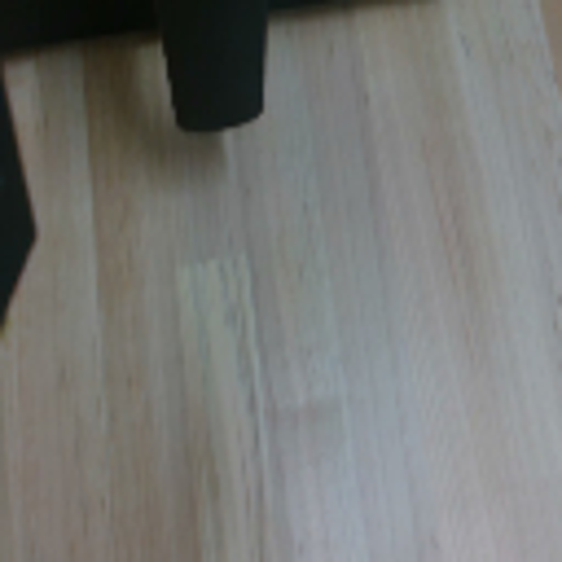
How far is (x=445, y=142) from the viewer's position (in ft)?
0.818

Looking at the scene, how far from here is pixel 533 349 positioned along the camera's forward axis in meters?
0.229

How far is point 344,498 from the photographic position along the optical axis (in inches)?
8.43

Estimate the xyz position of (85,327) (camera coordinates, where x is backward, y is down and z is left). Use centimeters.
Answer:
(-22.3, 1.5, 8.0)

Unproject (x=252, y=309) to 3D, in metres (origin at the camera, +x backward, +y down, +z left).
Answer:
(-0.229, 0.009, 0.012)

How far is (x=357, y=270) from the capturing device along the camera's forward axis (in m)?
0.235

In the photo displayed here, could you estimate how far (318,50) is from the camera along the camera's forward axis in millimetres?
256

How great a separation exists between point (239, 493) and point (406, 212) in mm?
115

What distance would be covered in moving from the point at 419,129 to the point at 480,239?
0.047 m

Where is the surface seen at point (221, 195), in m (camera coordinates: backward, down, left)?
(-0.240, -0.028, 0.027)

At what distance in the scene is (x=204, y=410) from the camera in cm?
21.8

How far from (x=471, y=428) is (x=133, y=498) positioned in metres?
0.136

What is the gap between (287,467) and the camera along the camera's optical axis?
0.707 feet

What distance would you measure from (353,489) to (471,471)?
48 mm

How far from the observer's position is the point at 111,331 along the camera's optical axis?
0.728ft

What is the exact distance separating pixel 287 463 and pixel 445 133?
13.2cm

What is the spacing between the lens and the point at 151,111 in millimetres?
247

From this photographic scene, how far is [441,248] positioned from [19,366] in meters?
0.180
